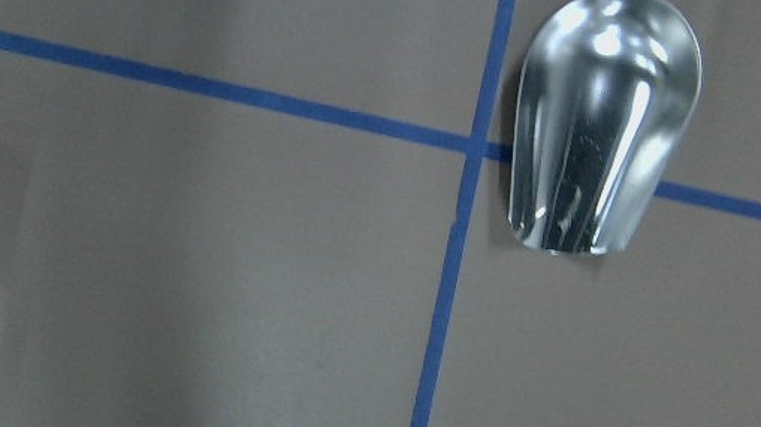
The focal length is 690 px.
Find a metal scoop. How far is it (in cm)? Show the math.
Location: (609, 91)
Endpoints: (563, 7), (700, 71)
Size in the image = √((700 − 563)² + (71 − 7)²) = 151 px
Physical size ≈ 7.9 cm
Distance = focal length × physical size ÷ size in the image = 690 × 7.9 ÷ 151 = 36.1 cm
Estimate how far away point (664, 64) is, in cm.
36.1
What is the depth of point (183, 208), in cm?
38.1
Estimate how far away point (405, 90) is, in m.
0.39
